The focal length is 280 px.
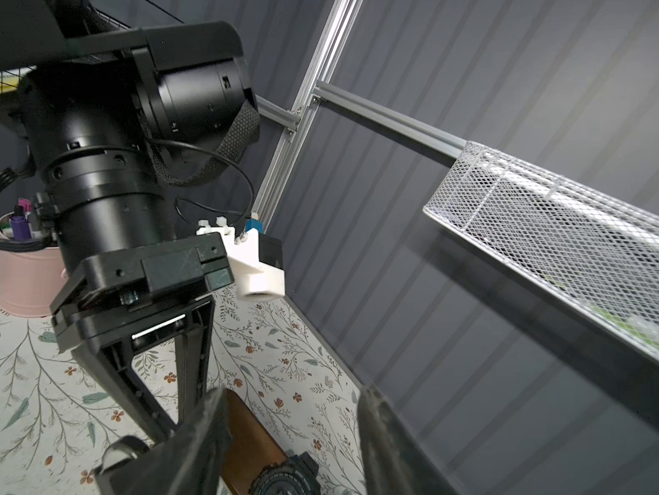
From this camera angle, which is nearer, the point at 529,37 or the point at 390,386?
the point at 529,37

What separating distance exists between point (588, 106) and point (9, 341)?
836 millimetres

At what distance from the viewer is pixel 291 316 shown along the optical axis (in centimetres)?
66.4

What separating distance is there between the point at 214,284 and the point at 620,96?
0.56 metres

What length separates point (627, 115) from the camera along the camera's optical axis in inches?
16.45

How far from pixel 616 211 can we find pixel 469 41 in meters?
0.36

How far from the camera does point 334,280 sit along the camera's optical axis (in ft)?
2.23

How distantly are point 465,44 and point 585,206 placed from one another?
1.123ft

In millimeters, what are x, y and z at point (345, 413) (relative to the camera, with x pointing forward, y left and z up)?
(522, -25, -281)

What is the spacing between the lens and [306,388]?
519 millimetres

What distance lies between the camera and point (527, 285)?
0.48 m

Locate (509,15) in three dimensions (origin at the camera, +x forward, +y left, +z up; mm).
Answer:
(490, -289, 351)

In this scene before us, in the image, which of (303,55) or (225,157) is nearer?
(225,157)

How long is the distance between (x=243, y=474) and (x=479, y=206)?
0.40m

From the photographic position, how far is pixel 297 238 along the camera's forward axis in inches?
29.55

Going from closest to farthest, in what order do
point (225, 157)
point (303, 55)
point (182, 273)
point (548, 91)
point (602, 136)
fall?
point (182, 273), point (225, 157), point (602, 136), point (548, 91), point (303, 55)

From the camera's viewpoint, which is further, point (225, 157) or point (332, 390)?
point (332, 390)

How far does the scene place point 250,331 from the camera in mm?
556

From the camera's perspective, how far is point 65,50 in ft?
0.32

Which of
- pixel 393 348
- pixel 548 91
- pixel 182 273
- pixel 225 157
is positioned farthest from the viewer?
pixel 393 348

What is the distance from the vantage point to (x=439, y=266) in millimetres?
546

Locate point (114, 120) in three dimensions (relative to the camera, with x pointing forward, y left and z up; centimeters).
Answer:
(13.1, 11.2, 6.1)

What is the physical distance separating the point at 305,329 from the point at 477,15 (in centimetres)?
65.2
